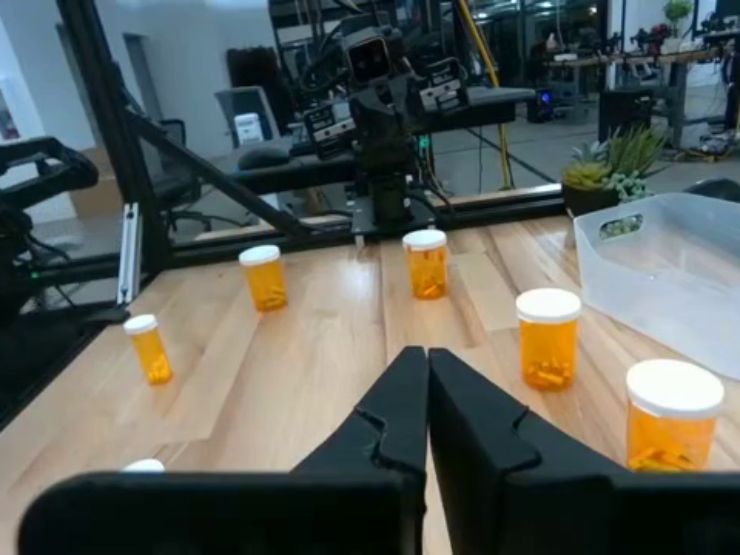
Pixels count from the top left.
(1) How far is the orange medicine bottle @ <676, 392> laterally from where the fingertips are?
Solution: From here, 139 mm right.
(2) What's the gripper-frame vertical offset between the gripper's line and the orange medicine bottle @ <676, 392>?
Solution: Just 88 mm down.
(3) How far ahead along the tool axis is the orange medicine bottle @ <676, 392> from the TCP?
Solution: Still 122 mm.
